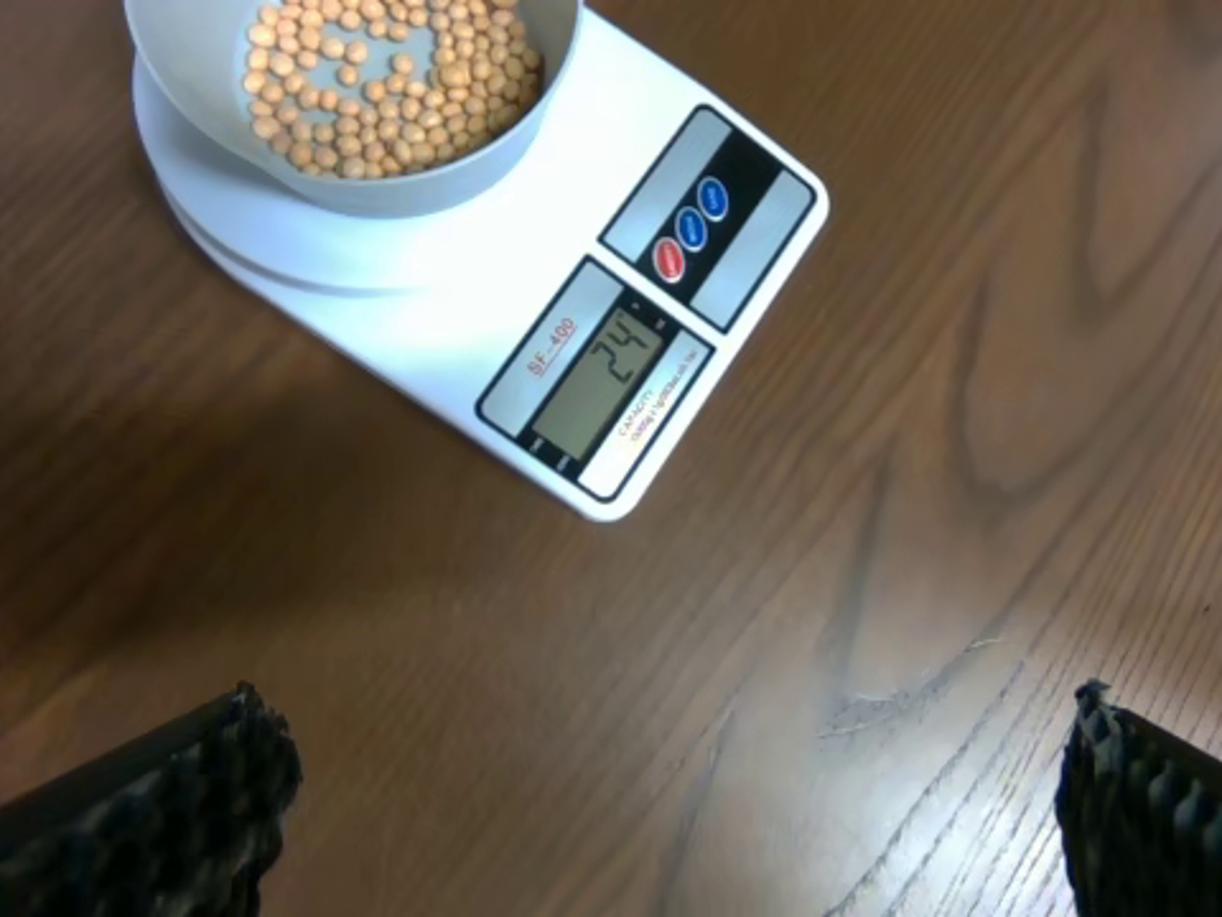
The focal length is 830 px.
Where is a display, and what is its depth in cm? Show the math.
Position in the image: (612, 365)
Opposite edges: (556, 443), (640, 325)
Span in pixels = √((640 - 556)² + (443 - 325)²) = 145 px
Real span ≈ 5.0 cm
Depth = focal length · real span / span in pixels = 830 · 5.0 / 145 = 28.6 cm
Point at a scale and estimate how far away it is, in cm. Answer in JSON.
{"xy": [551, 306], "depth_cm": 27.8}
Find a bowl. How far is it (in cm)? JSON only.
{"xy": [171, 36], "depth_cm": 21.9}
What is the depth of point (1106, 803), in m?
0.090
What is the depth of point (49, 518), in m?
0.264
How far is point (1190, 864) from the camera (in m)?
0.077
